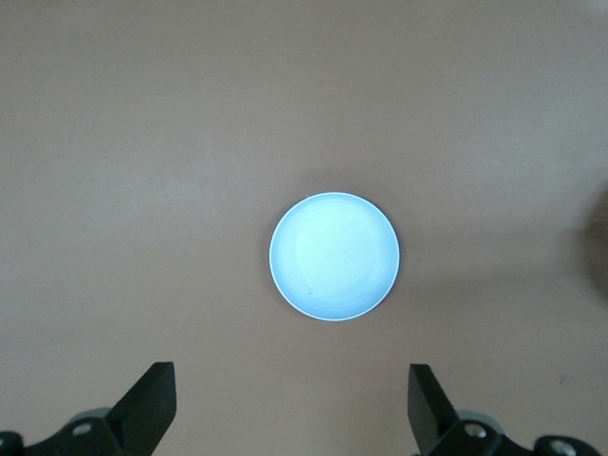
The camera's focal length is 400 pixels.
Operator: Say the depth of the blue plate seen at x=334, y=256. Answer in cm.
Robot: Approx. 62 cm
Operator: Work out how far point x=350, y=212 is from the camera's viewpoint. Answer in cm.
Robot: Approx. 62 cm
Operator: I want to know how far point x=460, y=218 is from the camera. Answer in cm.
Robot: Approx. 62 cm
Operator: what depth is point x=297, y=31 at
Answer in cm.
Robot: Approx. 61 cm
Operator: Has point x=223, y=348 got more than 90 cm of space between it and the camera?
Robot: No
Operator: How far is point x=102, y=204 from where the picture was taken, in cm?
Robot: Approx. 64 cm
Operator: Estimate the distance that separates the blue plate seen at x=334, y=256 and point x=501, y=252. Answer in cm.
Robot: Approx. 27 cm
